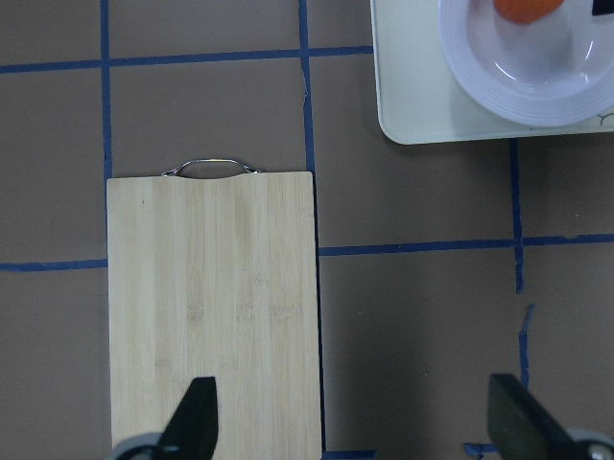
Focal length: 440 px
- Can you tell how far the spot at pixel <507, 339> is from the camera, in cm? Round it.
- 52 cm
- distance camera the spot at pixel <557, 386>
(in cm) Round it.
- 52 cm
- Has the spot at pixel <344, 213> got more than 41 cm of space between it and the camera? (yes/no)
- Yes
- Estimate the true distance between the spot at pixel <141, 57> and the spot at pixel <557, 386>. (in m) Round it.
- 0.64 m
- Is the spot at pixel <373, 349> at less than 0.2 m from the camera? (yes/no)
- No
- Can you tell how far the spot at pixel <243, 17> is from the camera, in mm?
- 545 mm
